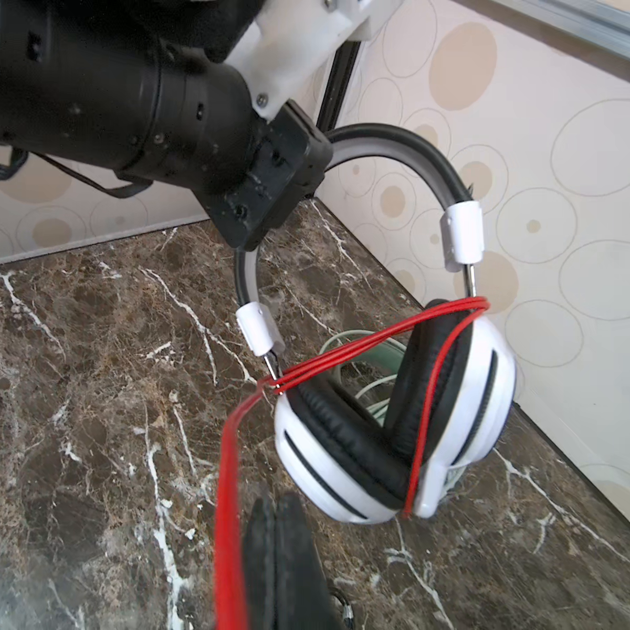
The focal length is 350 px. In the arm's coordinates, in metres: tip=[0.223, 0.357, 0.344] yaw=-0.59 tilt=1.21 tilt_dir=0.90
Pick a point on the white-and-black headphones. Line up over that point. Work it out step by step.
White-and-black headphones: at (478, 415)
Going straight down, the gripper lands at: (199, 614)
Error right in the image ≈ 0.115 m
Error up in the image ≈ 0.058 m
Image right, in the arm's axes = (cos(yaw), sin(yaw)) = (cos(-0.59), sin(-0.59)) = (0.831, -0.556)
Image up, in the arm's axes = (-sin(yaw), cos(yaw)) = (0.556, 0.831)
Move = error right * image right + error up * image up = 0.115 * (0.831, -0.556) + 0.058 * (0.556, 0.831) = (0.128, -0.016) m
Target = tip + move = (0.223, 0.357) + (0.128, -0.016) = (0.351, 0.341) m
Length of the move = sqrt(0.128^2 + (-0.016)^2) = 0.129 m
Lined up before moving (within 0.02 m)? 0.129 >= 0.02, so no
